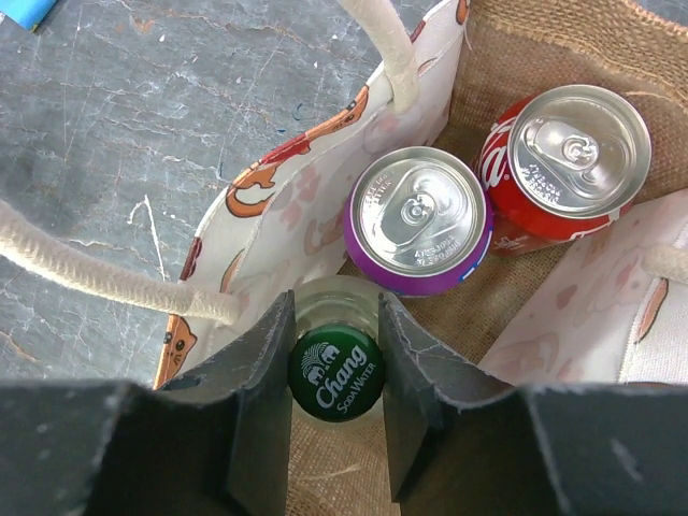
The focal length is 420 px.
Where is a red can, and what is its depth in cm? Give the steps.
Location: (505, 210)
Endpoints: (552, 90), (578, 237)
Apparent size = sqrt((578 - 552)^2 + (237 - 90)^2) = 149 px
Physical size: about 6.0 cm
Depth = focal length * physical size / apparent size = 420 * 6.0 / 149 = 16.9 cm
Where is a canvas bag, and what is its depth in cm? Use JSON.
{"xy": [539, 48], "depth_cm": 16.5}
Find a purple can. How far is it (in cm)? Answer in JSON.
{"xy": [421, 220], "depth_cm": 16.8}
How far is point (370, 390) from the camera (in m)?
0.069
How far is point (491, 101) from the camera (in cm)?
22.5
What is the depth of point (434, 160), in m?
0.170
